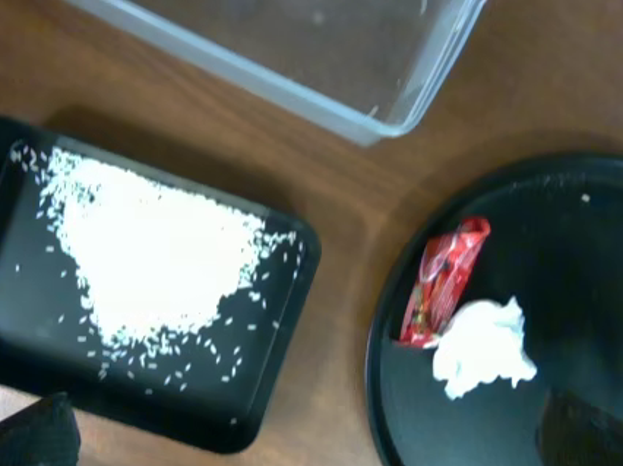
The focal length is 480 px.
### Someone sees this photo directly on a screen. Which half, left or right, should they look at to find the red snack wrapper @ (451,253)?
Right.

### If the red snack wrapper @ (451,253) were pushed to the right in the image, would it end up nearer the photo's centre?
No.

